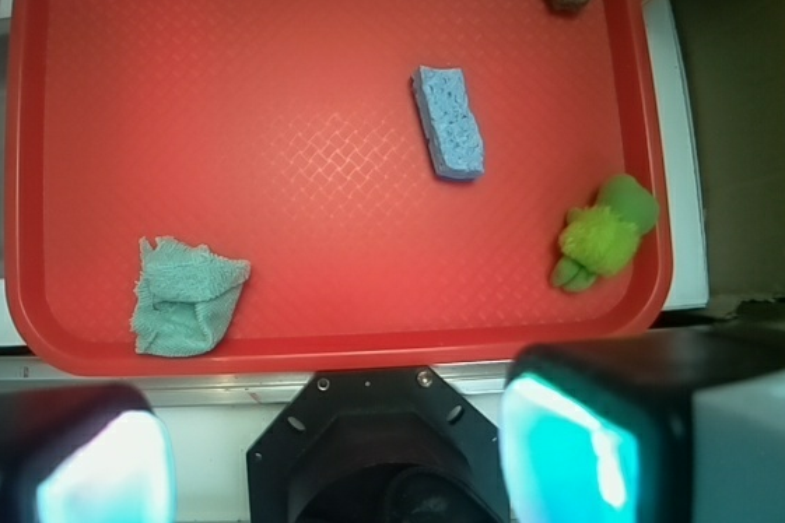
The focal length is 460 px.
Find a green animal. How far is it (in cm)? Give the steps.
Position in the image: (600, 239)
Edge pixels: (552, 283), (645, 190)
Apparent size = sqrt((645 - 552)^2 + (283 - 190)^2) = 132 px
Actual size ≈ 7.8 cm
Depth = focal length * actual size / apparent size = 460 * 7.8 / 132 = 27.2 cm
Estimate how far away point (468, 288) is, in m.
0.288
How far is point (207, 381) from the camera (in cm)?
28.2
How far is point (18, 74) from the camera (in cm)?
27.9
